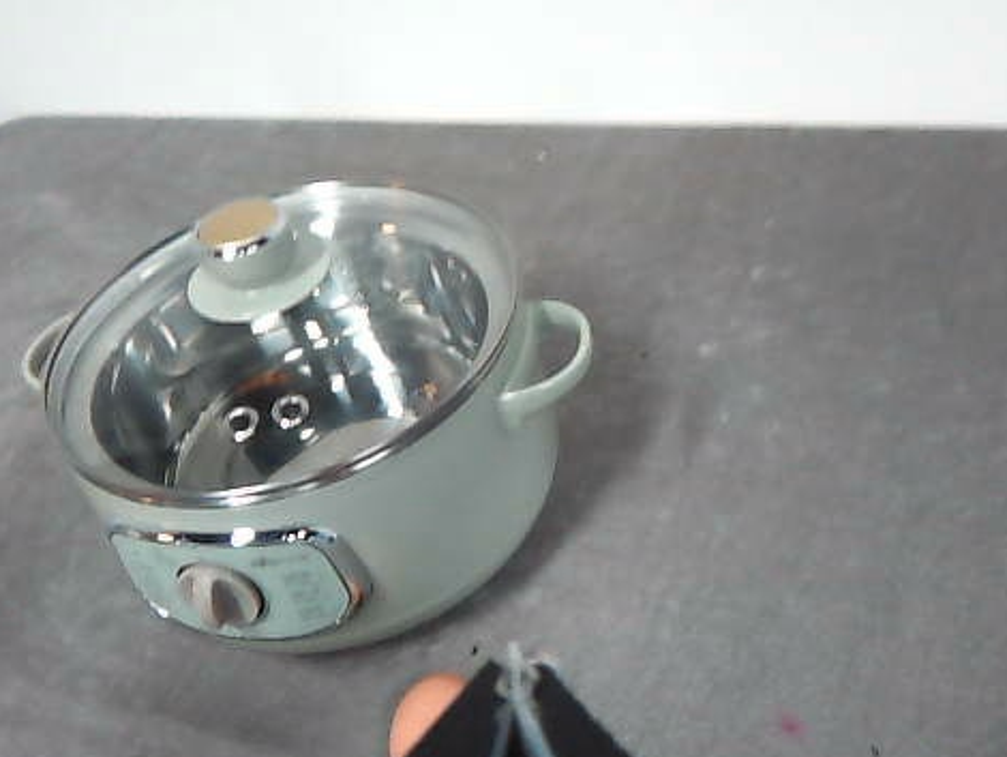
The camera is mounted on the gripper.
Prompt: How wide should I open the fingers to get around the pot at (301,406)?
(1) 34.6 centimetres
(2) 21.6 centimetres
Response: 2

Prompt: How long is the lid at (301,331) physically?
(1) 42.7 centimetres
(2) 141.6 centimetres
(3) 23.4 centimetres
(4) 77.7 centimetres
Response: 3

